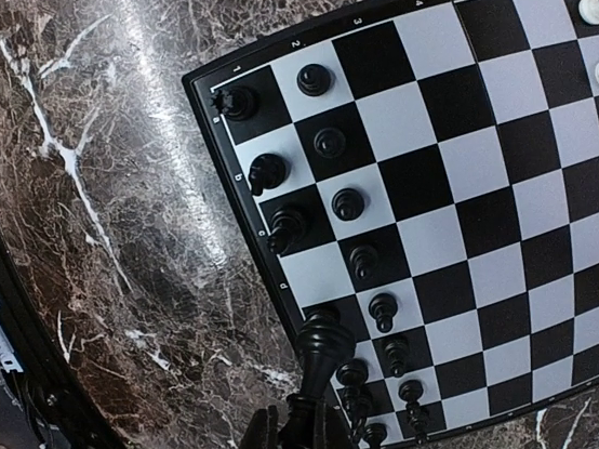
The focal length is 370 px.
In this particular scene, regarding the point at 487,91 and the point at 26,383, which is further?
the point at 26,383

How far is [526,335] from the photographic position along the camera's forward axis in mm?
189

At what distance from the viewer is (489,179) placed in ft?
0.553

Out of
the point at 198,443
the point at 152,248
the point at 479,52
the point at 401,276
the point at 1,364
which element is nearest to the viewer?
the point at 479,52

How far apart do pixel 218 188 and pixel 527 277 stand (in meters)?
0.182

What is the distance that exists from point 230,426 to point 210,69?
0.846 feet

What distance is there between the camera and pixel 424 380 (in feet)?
0.679

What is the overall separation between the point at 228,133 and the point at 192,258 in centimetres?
8.4

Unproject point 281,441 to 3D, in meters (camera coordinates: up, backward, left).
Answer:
(-0.050, -0.076, 0.004)

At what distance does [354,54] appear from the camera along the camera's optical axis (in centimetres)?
16.2

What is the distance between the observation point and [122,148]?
209 millimetres

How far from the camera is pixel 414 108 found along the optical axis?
16.5cm

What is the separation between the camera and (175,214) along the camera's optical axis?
0.217 metres

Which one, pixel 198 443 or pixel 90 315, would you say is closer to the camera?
pixel 90 315

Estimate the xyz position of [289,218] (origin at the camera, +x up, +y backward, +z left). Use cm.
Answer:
(0.3, -17.9, 0.5)

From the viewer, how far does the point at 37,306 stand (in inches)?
10.30

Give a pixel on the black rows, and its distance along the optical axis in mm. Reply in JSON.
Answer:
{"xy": [347, 203], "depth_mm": 175}

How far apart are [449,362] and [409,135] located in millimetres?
135
